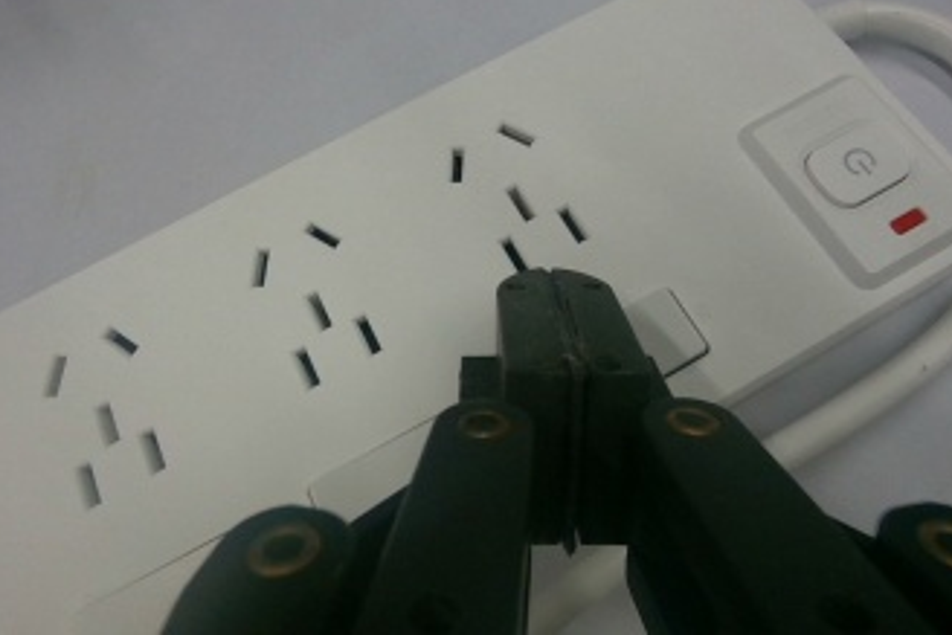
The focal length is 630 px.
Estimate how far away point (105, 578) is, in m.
0.108
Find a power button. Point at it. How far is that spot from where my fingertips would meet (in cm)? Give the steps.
Where the fingertips would meet: pixel (542, 322), depth ≈ 11.2 cm
Power button: pixel (857, 163), depth ≈ 11.7 cm
Ahead = object depth - fingertip depth = 11.7 - 11.2 = 0.5 cm
Right of the fingertips ≈ 5.9 cm
Down from the fingertips ≈ -2.9 cm
Straight-line distance = √(ahead² + right² + down²) = √(0.5² + 5.9² + (-2.9)²) = 6.6 cm
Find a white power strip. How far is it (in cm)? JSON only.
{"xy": [680, 152], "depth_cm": 12.5}
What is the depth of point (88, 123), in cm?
17.3
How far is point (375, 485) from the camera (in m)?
0.108
